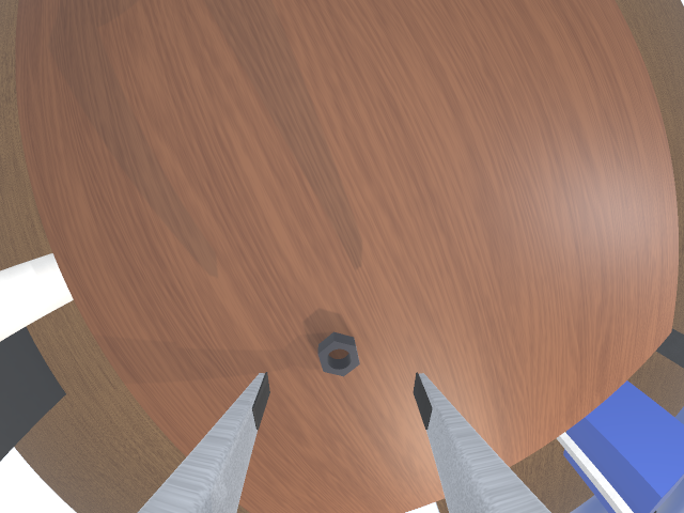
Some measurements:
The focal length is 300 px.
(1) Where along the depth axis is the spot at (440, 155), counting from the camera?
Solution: Approximately 17.9 centimetres
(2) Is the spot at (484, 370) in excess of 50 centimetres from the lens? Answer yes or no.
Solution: No
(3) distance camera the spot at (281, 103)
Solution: Approximately 16.7 centimetres
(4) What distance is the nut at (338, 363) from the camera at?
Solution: Approximately 20.0 centimetres
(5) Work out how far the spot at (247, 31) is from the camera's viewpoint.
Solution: Approximately 15.3 centimetres
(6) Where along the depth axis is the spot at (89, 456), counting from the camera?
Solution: Approximately 132.1 centimetres
